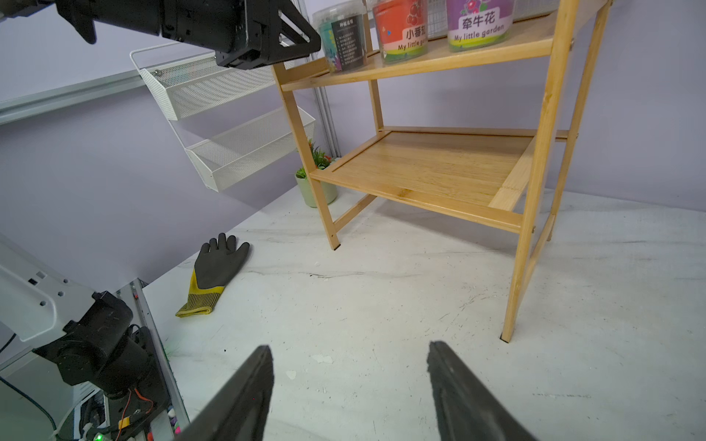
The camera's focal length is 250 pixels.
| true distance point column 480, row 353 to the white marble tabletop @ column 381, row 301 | 15.3 centimetres |
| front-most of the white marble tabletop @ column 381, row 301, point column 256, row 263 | the white marble tabletop @ column 381, row 301 |
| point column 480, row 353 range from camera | 32.2 centimetres |
